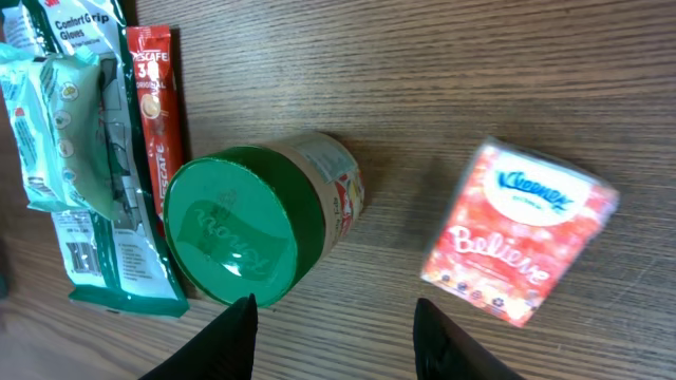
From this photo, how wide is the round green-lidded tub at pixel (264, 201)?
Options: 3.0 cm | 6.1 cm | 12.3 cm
6.1 cm

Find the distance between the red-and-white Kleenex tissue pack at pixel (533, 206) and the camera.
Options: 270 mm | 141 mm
141 mm

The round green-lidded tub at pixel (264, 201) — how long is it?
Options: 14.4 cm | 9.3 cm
9.3 cm

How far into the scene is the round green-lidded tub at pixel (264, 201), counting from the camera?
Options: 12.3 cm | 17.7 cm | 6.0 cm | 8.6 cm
12.3 cm

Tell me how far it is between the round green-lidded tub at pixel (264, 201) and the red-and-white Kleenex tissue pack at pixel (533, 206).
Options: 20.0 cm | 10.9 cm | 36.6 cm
10.9 cm

